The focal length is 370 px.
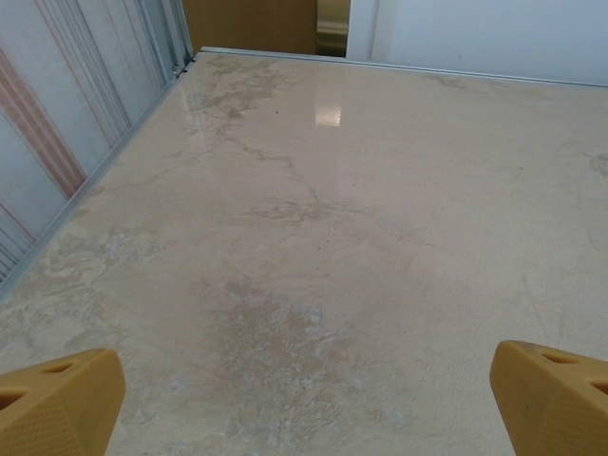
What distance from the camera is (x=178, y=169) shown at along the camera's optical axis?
13.78 inches

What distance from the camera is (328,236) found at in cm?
29.6

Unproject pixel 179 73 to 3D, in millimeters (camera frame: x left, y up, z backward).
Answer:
(165, 207, -502)

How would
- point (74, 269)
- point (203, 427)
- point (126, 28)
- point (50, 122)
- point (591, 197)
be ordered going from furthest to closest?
1. point (126, 28)
2. point (50, 122)
3. point (591, 197)
4. point (74, 269)
5. point (203, 427)

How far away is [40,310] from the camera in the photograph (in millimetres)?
258

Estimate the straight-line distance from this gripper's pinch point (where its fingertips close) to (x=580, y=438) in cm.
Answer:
5.7

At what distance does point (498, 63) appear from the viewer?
1.725ft

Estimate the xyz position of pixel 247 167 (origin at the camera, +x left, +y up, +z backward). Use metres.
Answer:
(0.050, 0.055, -0.351)

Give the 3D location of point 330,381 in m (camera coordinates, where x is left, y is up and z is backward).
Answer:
(-0.018, -0.095, -0.225)

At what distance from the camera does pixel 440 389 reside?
22.1 centimetres

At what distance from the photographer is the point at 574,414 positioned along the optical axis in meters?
0.067

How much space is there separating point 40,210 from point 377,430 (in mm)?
356

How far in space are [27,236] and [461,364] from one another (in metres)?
0.382

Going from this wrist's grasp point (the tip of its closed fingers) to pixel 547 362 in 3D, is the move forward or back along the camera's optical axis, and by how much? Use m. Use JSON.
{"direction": "back", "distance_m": 0.017}

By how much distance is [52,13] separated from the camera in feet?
1.113

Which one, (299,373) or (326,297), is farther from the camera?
(326,297)

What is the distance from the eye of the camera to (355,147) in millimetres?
367

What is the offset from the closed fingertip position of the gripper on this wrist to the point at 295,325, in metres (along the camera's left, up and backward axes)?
(0.004, -0.033, -0.155)

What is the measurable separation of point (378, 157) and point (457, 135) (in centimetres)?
9.2

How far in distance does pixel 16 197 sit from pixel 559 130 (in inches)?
20.97

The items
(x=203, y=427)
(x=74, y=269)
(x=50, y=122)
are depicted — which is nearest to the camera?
(x=203, y=427)

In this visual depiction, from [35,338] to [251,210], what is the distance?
0.176m

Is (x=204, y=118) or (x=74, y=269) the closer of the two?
(x=74, y=269)

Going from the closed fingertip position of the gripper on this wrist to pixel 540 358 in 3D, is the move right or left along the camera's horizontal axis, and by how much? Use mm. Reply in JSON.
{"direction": "right", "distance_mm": 50}

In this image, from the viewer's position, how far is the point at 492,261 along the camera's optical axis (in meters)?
0.278

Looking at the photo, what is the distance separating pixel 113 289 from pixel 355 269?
178 mm

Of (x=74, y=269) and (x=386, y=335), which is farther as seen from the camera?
(x=74, y=269)
